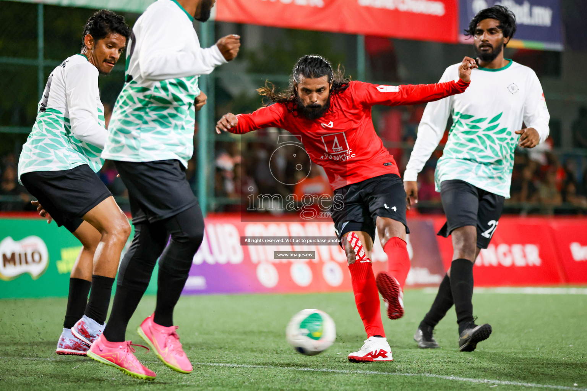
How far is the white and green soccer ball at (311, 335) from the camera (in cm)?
803.9
